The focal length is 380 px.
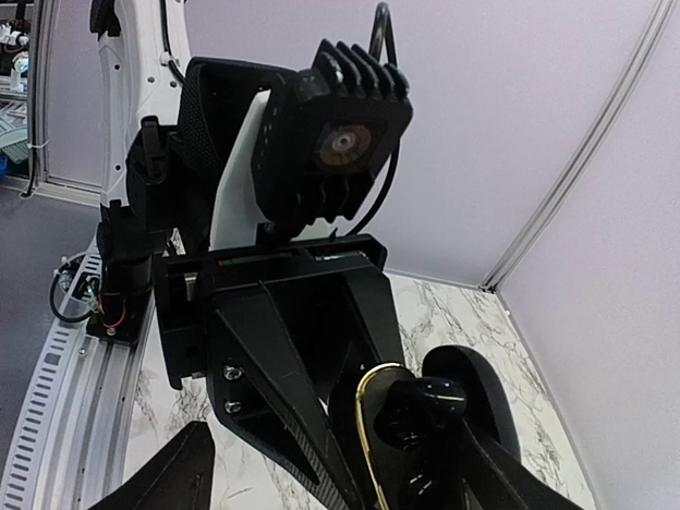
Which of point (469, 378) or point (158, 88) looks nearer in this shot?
point (469, 378)

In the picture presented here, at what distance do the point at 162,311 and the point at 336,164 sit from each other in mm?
84

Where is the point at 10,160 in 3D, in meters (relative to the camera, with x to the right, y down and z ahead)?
(-0.595, -0.170, 0.480)

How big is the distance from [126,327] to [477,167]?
2.155 feet

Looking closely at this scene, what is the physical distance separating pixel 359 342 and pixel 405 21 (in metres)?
0.54

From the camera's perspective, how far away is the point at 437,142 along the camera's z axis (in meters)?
0.64

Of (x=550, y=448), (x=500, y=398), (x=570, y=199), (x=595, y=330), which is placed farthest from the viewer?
(x=570, y=199)

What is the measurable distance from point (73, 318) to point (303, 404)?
0.41 metres

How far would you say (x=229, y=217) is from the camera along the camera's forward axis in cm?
13.3

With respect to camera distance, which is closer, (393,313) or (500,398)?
(500,398)

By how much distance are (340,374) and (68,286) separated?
0.47 m

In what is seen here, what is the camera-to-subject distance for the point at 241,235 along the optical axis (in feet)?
0.46

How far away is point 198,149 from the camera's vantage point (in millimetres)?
177

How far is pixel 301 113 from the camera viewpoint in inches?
3.25

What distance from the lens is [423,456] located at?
89 mm

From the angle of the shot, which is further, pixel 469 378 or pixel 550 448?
pixel 550 448

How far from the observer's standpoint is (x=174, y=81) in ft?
0.83

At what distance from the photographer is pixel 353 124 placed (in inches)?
3.56

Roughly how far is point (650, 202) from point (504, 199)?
12.46 inches

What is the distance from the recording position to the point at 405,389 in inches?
3.48

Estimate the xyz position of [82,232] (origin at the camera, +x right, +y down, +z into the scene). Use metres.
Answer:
(-0.405, -0.035, 0.495)

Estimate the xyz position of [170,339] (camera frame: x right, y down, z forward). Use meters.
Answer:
(-0.064, 0.032, 0.131)

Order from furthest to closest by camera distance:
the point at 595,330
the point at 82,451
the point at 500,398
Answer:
the point at 595,330 → the point at 82,451 → the point at 500,398
